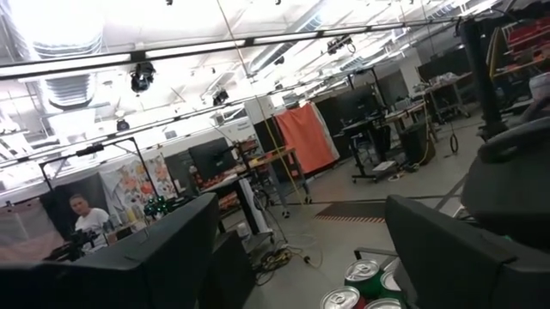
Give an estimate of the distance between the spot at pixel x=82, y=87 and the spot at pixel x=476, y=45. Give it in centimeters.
Roughly 384.5cm in a straight line.

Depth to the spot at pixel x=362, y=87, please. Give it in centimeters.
That's 445.3cm.

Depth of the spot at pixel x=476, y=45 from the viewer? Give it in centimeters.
Looks like 99.3cm.

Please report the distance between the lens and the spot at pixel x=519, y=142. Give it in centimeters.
It's 17.1cm away.

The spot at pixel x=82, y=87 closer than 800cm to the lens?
yep

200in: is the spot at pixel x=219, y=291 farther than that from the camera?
nope

